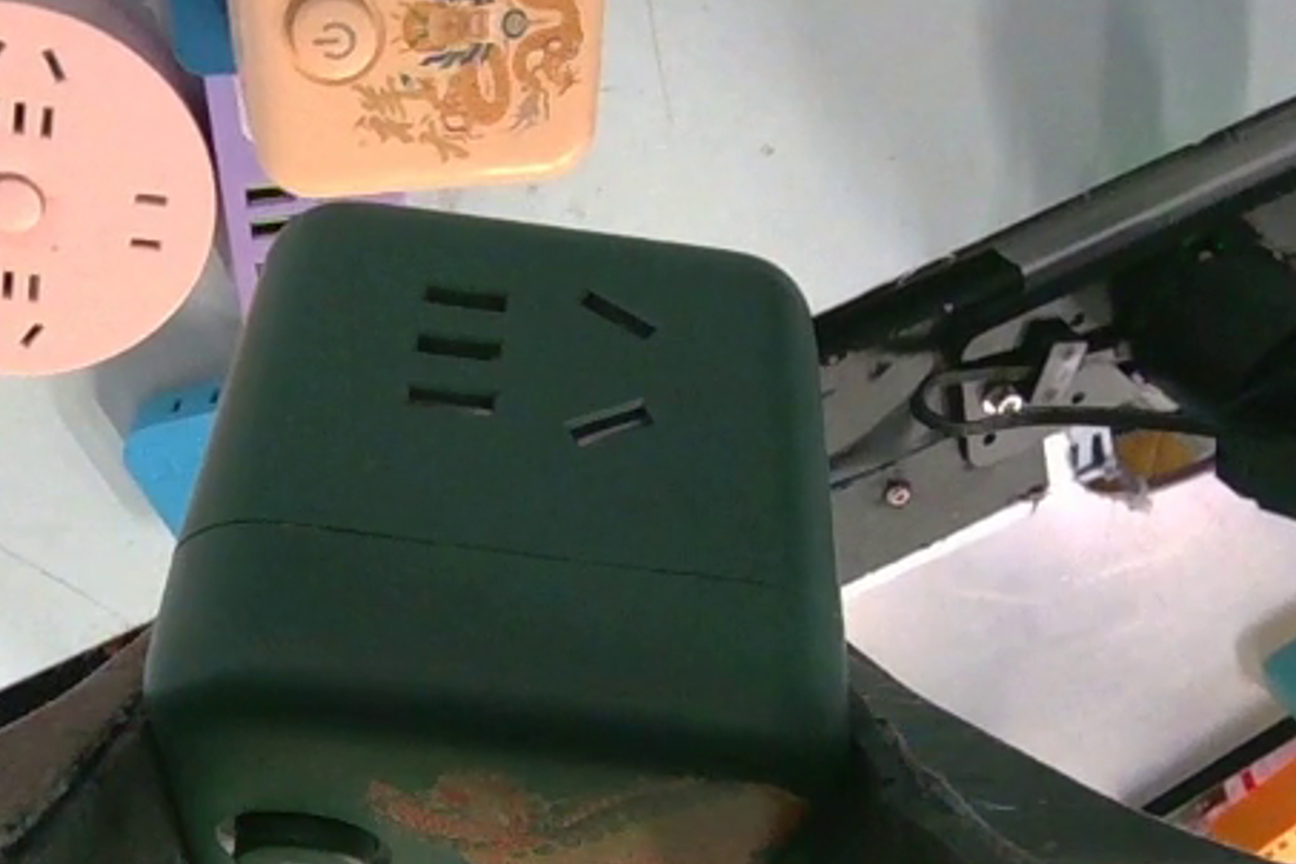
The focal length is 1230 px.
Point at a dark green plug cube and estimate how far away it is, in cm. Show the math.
Pixel: (493, 673)
Opposite edges: (180, 546), (839, 628)
Size in pixels = sqrt((839 - 180)**2 + (628 - 546)**2) = 664 px
True size ~ 5.4 cm
Depth = focal length * true size / size in pixels = 1230 * 5.4 / 664 = 10.0 cm
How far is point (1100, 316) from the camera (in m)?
0.468
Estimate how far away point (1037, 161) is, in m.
0.432
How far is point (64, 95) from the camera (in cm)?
29.7
